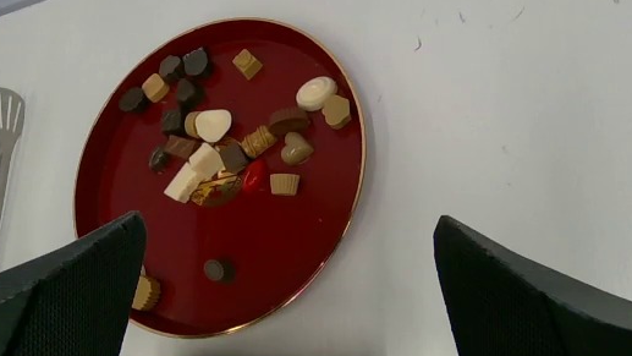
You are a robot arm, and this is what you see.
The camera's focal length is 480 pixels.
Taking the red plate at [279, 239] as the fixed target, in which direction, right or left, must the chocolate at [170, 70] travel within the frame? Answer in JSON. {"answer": "right"}
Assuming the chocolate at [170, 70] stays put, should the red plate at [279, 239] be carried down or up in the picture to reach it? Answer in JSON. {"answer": "up"}
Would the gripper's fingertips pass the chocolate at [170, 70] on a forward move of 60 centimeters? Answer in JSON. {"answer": true}
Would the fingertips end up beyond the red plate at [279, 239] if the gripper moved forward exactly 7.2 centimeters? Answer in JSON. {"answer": false}
